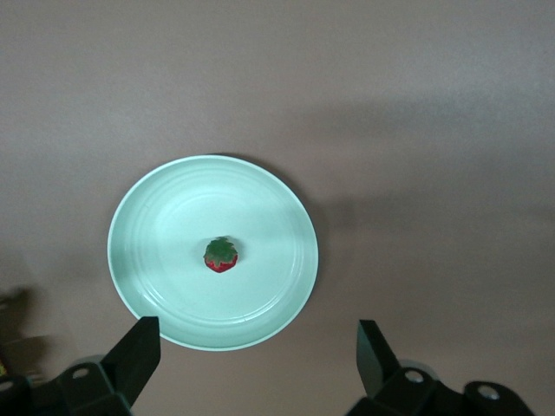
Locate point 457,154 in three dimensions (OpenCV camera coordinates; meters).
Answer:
(0.172, -0.056, 0.325)

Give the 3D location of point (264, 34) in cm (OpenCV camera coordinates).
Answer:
(-1.4, -15.7, 29.4)

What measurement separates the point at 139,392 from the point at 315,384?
305mm

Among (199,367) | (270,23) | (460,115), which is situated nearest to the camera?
(270,23)

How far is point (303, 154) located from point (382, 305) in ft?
0.607

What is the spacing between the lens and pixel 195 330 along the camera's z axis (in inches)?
13.84

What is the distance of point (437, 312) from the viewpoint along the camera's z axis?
0.367 m

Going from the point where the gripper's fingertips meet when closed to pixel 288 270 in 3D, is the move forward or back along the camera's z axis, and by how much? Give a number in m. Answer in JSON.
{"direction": "forward", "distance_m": 0.177}

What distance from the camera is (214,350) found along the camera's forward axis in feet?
1.124

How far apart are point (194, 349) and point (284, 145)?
245mm

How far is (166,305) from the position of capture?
13.74 inches

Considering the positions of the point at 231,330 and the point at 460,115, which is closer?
the point at 460,115

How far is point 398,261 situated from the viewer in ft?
1.153

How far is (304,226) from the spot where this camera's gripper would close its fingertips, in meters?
0.164

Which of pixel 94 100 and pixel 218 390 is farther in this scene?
pixel 218 390

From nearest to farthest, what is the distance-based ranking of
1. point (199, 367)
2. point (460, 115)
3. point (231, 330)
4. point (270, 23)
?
point (270, 23) < point (460, 115) < point (231, 330) < point (199, 367)

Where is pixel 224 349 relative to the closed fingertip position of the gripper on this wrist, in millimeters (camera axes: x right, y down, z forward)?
(-47, 79, 178)

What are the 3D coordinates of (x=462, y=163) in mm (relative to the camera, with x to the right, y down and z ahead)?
(179, -47, 327)

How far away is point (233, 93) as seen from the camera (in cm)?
30.6

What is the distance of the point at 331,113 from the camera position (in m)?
0.313

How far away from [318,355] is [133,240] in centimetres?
23.5

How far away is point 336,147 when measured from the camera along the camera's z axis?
32.1cm

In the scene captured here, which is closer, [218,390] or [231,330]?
[231,330]

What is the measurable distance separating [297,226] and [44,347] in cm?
31.1

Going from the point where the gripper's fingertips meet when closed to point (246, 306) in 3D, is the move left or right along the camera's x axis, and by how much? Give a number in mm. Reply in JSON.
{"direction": "left", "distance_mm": 25}

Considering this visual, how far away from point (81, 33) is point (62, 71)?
3.8 cm

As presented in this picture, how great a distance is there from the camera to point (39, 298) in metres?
0.353
